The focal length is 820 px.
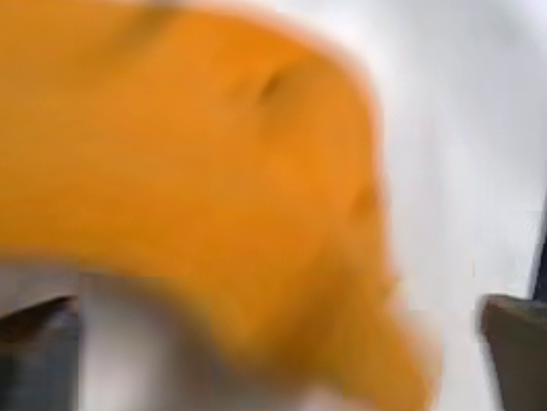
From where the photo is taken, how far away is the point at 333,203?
137 mm

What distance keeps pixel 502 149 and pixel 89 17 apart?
6.09 inches

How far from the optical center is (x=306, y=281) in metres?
0.115

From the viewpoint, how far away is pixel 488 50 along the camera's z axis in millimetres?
277

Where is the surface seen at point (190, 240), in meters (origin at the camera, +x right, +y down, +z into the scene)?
(-0.011, 0.004, 0.105)

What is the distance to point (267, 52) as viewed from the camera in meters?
0.151

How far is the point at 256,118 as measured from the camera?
0.135 metres

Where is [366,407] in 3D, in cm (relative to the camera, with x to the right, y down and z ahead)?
(1.3, 2.9, 11.9)

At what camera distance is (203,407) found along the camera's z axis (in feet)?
0.398

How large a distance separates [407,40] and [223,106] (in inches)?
4.70

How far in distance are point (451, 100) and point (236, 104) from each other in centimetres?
11.9

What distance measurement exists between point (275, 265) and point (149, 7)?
0.053 m

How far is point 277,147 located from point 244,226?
0.026 m

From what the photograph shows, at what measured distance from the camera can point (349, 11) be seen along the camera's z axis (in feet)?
0.722

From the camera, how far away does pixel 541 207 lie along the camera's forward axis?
0.810ft

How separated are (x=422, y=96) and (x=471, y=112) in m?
0.025

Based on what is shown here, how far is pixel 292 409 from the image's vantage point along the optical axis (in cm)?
12.1

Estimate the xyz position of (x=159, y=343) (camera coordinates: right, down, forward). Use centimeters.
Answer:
(-1.5, 1.8, 10.6)
